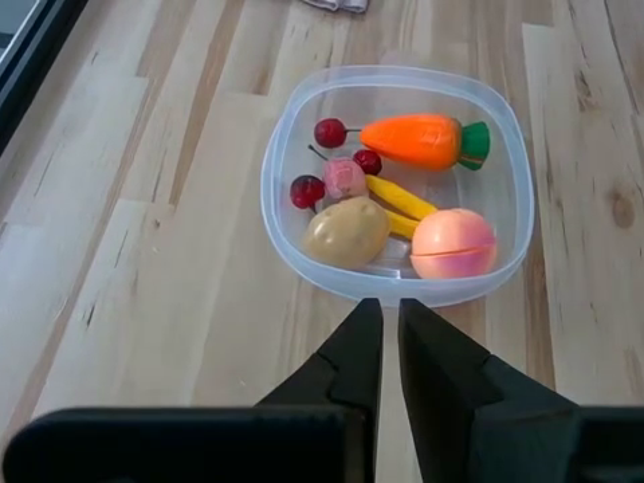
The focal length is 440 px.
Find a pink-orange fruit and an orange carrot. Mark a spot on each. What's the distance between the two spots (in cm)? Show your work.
Pink-orange fruit: pixel (455, 242), depth ≈ 27.0 cm
Orange carrot: pixel (424, 138), depth ≈ 30.3 cm
Difference in the image plane ≈ 7.4 cm
Depth difference = 30.3 − 27.0 = 3.3 cm
Total distance = √(difference in the image plane² + depth difference²) = √(7.4² + 3.3²) = 8.1 cm
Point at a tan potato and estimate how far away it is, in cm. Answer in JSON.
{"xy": [344, 232], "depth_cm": 27.2}
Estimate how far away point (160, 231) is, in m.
0.305
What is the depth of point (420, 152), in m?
0.305
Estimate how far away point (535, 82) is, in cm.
39.2
